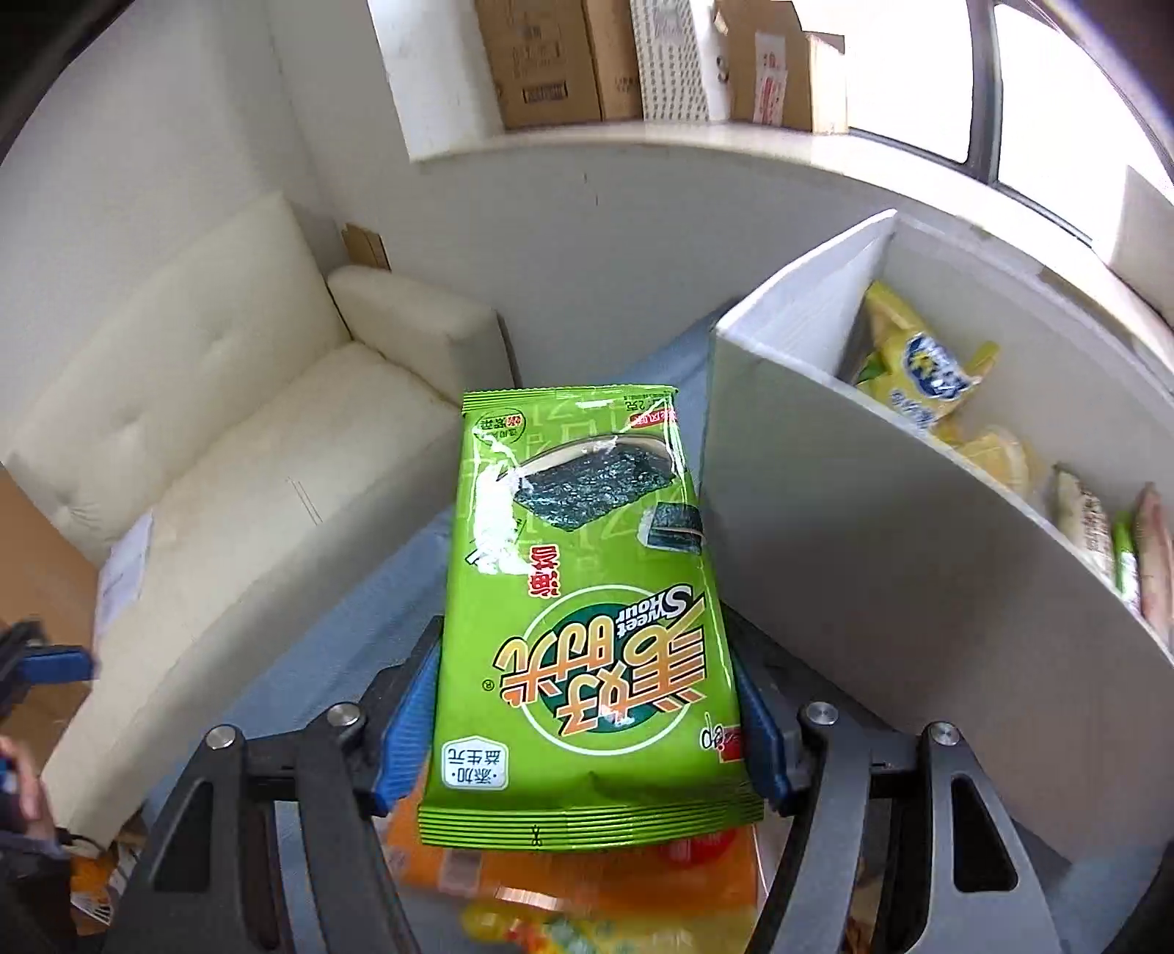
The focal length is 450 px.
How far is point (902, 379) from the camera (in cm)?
17.3
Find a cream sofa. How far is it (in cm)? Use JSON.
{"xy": [242, 425], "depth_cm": 81.4}
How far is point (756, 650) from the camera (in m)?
0.10
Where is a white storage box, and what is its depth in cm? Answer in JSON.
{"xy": [866, 558], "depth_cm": 10.0}
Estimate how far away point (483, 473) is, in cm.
13.0
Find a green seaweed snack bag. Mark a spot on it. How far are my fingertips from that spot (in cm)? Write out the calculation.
Where the fingertips would meet: at (582, 632), depth ≈ 12.9 cm
Green seaweed snack bag: at (579, 602), depth ≈ 10.5 cm
Forward = object depth - fingertip depth = 10.5 - 12.9 = -2.4 cm
Right of the fingertips ≈ -0.1 cm
Down from the fingertips ≈ -1.4 cm
Total distance = sqrt(forward^2 + right^2 + down^2) = sqrt((-2.4)^2 + (-0.1)^2 + (-1.4)^2) = 2.8 cm
